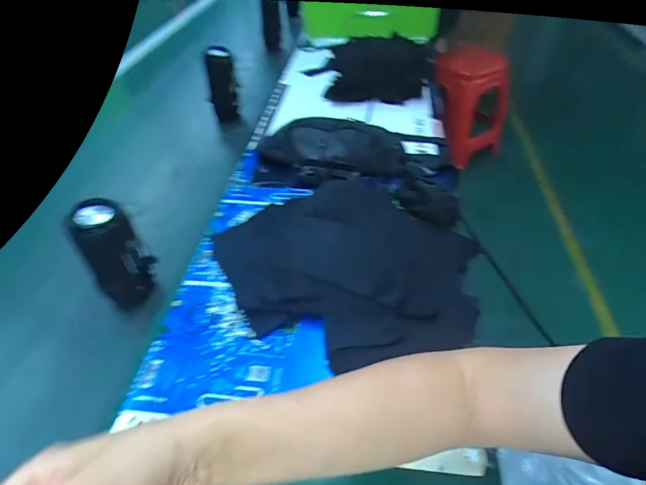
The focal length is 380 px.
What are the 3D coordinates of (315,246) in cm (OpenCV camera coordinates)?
(-0.9, 0.5, 47.2)

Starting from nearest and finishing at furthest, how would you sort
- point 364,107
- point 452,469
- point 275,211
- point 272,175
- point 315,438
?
point 315,438
point 452,469
point 275,211
point 272,175
point 364,107

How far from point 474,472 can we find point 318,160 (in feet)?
1.62

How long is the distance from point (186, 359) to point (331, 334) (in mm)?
170

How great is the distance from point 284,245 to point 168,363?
0.19m

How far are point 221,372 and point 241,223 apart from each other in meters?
0.24

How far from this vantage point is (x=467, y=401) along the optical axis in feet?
0.90

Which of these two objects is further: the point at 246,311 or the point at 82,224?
the point at 246,311

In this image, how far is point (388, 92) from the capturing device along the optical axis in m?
0.94

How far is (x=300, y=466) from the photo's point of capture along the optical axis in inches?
10.23

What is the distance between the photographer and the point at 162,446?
0.22 meters

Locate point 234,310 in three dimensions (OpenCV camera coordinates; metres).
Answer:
(-0.112, 0.086, 0.483)

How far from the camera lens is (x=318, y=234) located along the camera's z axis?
48.1cm

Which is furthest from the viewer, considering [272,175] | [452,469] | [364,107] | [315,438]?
[364,107]

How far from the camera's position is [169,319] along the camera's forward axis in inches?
18.88

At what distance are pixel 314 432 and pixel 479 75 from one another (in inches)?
56.32

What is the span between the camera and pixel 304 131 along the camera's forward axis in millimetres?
676

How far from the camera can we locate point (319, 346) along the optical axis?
0.44m

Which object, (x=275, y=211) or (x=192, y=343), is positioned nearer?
(x=192, y=343)

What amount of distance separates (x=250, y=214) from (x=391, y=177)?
0.787ft

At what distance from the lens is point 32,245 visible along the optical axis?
0.62 metres

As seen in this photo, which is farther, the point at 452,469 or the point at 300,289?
the point at 300,289

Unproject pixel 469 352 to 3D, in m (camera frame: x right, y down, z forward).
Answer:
(0.123, 0.092, 0.319)
